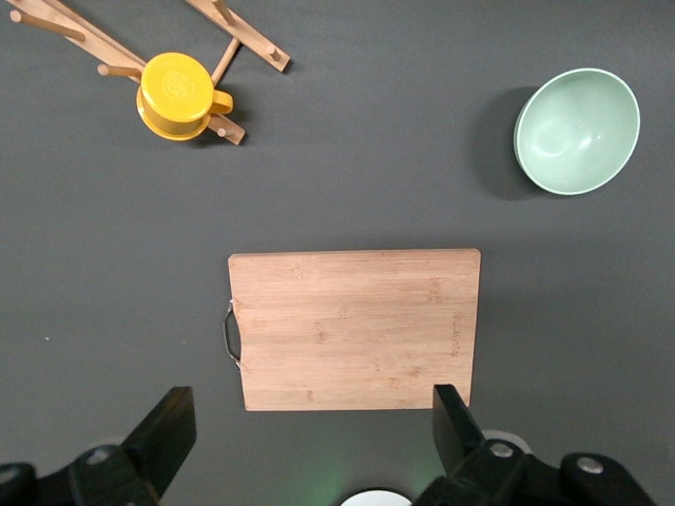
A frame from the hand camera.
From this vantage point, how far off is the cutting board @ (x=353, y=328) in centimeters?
56.4
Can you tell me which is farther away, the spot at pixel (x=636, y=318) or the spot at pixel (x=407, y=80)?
spot at pixel (x=636, y=318)
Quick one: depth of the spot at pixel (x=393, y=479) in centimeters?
65.0
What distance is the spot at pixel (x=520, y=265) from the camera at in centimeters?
54.8
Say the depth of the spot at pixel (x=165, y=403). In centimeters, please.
13.5
